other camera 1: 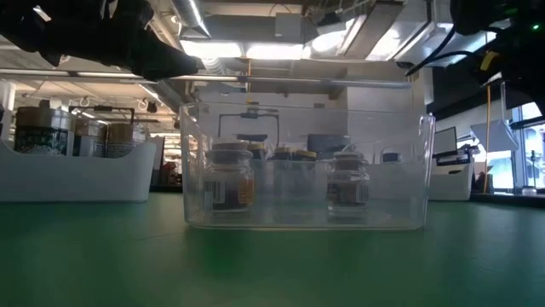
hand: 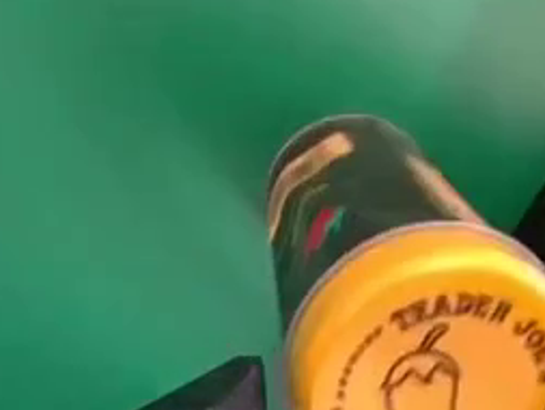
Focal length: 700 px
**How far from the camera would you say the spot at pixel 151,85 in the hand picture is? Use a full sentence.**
The camera's distance to the spot at pixel 151,85 in the hand picture comes out to 214 millimeters.

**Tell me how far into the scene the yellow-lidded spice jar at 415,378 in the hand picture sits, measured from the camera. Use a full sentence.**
The range from the camera to the yellow-lidded spice jar at 415,378 in the hand picture is 117 millimeters.

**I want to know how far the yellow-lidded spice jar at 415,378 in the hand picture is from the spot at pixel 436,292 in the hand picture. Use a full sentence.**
The segment joining the yellow-lidded spice jar at 415,378 in the hand picture and the spot at pixel 436,292 in the hand picture has a length of 16 millimeters.

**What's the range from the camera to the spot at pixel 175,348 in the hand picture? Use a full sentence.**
The range from the camera to the spot at pixel 175,348 in the hand picture is 237 millimeters.

